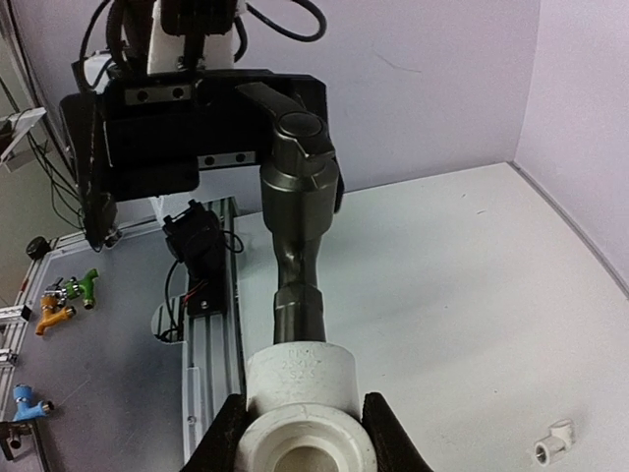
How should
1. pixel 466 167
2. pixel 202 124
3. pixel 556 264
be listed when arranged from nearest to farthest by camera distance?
pixel 202 124, pixel 556 264, pixel 466 167

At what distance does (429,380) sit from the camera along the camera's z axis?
1.404 ft

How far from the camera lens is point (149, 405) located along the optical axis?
1.425ft

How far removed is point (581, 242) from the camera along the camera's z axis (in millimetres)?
552

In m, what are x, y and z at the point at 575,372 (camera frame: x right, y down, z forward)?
(0.412, 0.208, 0.378)

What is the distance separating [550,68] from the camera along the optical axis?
57.6 cm

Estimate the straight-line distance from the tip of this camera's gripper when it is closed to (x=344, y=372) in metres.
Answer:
0.01

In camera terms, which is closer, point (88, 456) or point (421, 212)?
point (88, 456)

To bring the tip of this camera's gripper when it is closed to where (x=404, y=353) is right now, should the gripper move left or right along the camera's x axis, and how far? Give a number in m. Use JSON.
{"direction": "right", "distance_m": 0.140}

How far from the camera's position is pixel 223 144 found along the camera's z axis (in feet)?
0.60

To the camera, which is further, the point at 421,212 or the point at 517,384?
the point at 421,212

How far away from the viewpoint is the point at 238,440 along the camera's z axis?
71mm

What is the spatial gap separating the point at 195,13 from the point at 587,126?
0.77 meters

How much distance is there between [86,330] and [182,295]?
8.46 inches

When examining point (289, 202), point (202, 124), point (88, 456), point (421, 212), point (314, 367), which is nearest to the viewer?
point (314, 367)

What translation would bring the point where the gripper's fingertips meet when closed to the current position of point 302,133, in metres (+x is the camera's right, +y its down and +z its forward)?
(-0.004, -0.087, 0.019)

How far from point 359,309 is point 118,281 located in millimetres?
484

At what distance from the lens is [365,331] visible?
500mm

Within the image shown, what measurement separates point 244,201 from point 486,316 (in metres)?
0.54

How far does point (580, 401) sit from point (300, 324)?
51.1cm

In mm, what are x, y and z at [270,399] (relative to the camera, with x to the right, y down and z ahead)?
(-10, 44, 85)

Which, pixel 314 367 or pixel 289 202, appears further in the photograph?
pixel 289 202

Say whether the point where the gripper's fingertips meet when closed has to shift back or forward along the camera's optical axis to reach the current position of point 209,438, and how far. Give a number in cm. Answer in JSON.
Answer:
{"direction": "back", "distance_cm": 2.6}

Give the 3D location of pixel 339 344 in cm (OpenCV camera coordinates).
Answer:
(4.9, 16.2, 49.1)

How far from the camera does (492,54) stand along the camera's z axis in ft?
1.97

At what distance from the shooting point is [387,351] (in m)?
0.47

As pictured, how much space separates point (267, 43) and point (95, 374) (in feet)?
2.13
